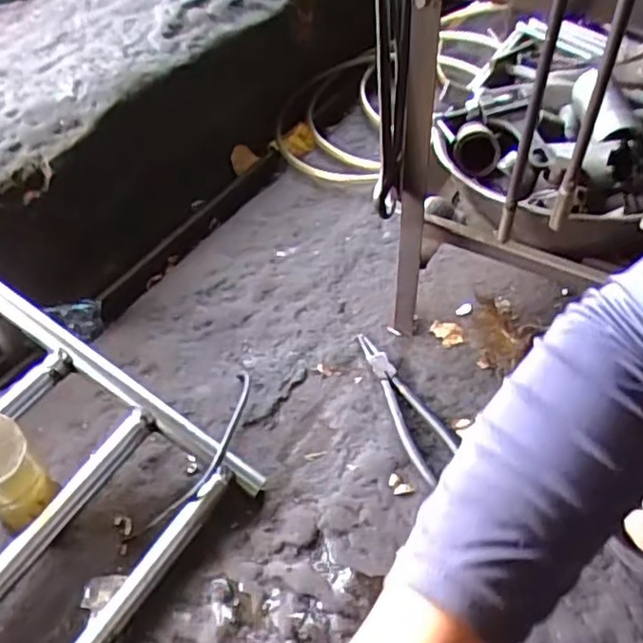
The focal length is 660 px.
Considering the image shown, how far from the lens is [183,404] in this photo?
736 mm

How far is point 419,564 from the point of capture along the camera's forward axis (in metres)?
0.272

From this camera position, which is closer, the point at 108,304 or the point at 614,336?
the point at 614,336

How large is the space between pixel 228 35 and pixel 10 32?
35.9 centimetres

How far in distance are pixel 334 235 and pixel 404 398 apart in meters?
0.290

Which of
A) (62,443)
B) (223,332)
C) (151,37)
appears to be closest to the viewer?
(62,443)

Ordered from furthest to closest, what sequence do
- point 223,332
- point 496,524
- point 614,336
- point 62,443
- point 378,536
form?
1. point 223,332
2. point 62,443
3. point 378,536
4. point 614,336
5. point 496,524

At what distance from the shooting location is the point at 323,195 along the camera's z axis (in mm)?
995

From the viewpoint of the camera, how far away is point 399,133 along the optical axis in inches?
24.75

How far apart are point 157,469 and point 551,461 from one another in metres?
0.485

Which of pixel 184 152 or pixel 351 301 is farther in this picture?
pixel 184 152

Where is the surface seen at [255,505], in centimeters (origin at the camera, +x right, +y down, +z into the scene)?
(-6.5, 18.0, 64.8)

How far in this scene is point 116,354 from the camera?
30.56 inches

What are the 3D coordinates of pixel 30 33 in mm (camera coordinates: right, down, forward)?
(-462, -458, 1052)

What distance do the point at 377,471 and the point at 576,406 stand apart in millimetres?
396

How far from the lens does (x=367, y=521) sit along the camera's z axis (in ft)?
2.066

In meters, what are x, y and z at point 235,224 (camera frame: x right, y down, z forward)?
(-0.123, -0.138, 0.943)

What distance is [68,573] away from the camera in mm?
611

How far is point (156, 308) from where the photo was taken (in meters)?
0.838

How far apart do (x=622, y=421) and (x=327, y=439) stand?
0.437 metres

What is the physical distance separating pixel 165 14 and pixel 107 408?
0.634 metres

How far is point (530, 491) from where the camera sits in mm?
283
